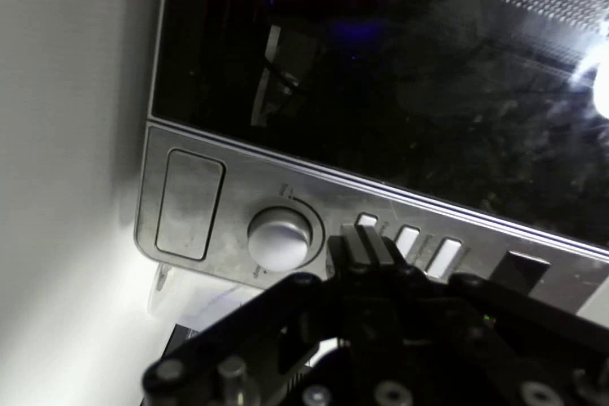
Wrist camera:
Q: Please work out how wide the round knob near column 280, row 232 is.
A: 3.0 centimetres
B: 5.9 centimetres
A: A
Q: How far back from the lens is the round knob near column 280, row 232?
A: 153.3 centimetres
B: 19.7 centimetres
C: 77.4 centimetres
D: 39.1 centimetres
A: B
